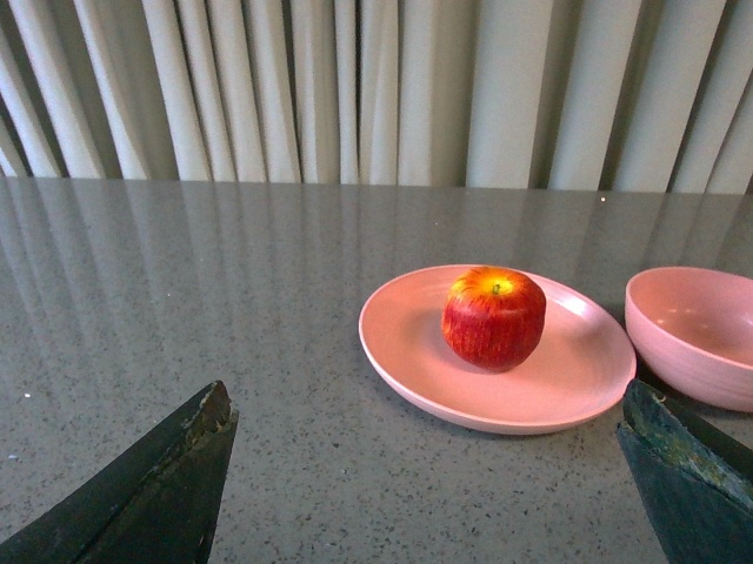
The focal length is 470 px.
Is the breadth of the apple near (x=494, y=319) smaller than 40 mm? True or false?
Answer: false
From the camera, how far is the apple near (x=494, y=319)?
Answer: ~300 mm
